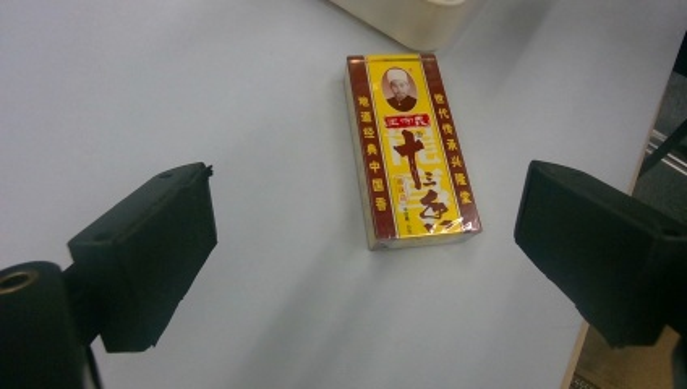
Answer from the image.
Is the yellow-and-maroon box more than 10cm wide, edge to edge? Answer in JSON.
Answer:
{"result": false}
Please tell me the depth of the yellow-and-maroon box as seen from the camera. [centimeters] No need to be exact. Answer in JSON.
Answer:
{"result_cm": 19}
